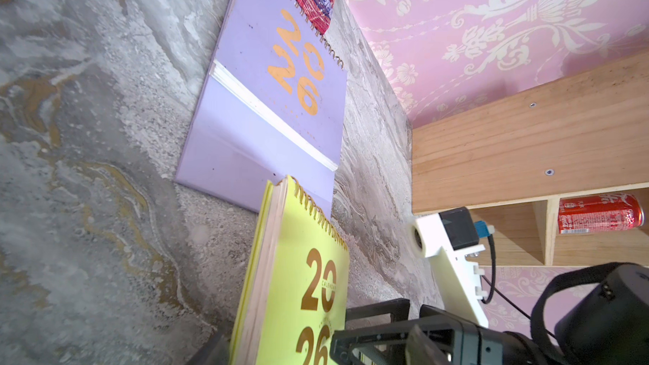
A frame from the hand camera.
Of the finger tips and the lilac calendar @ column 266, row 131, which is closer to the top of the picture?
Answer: The lilac calendar @ column 266, row 131
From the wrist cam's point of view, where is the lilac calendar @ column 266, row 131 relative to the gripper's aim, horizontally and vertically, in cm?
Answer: Left: 4.5 cm, up: 4.9 cm
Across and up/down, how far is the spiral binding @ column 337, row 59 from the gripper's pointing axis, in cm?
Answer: Right: 2.3 cm, up: 10.6 cm
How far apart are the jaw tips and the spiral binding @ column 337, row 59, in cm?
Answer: Approximately 30.2 cm
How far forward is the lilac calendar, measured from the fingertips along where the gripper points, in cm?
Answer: Approximately 14.5 cm
